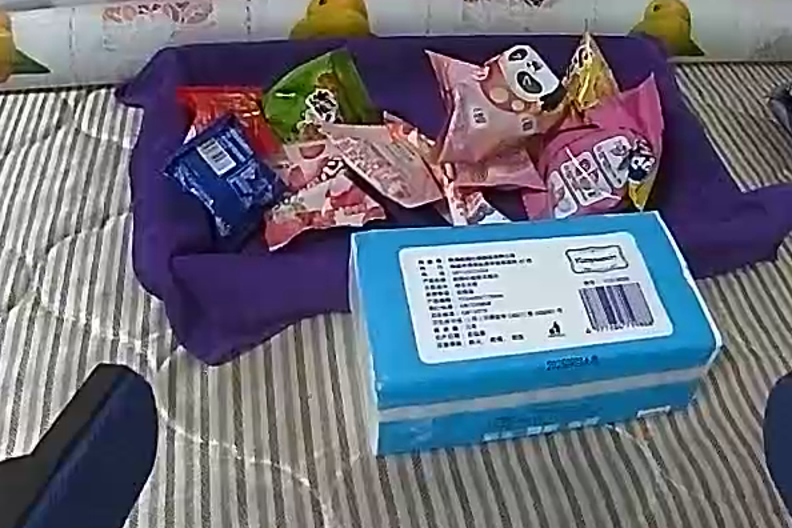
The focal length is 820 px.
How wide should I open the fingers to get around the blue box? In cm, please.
The width across the blue box works out to 9.9 centimetres.

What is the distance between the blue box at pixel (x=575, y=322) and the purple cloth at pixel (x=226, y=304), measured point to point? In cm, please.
The estimated distance from the purple cloth at pixel (x=226, y=304) to the blue box at pixel (x=575, y=322) is 16.7 centimetres.

